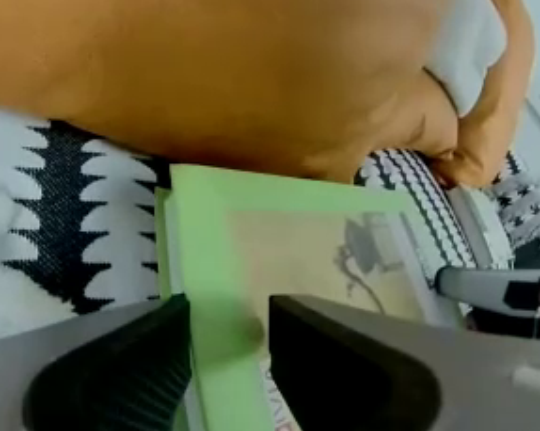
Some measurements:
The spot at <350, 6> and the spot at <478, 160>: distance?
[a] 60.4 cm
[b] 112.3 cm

[a]

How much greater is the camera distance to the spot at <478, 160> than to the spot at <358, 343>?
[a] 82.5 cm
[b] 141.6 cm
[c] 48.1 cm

[c]

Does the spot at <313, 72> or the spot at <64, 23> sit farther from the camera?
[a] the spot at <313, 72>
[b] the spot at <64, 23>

[a]

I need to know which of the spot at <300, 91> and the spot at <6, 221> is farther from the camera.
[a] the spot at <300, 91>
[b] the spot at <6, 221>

[a]

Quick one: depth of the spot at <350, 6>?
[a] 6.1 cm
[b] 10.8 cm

[b]

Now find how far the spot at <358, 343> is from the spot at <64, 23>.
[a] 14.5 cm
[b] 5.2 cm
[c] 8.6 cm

[a]

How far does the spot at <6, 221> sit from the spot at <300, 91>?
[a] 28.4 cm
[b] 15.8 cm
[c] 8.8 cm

[b]

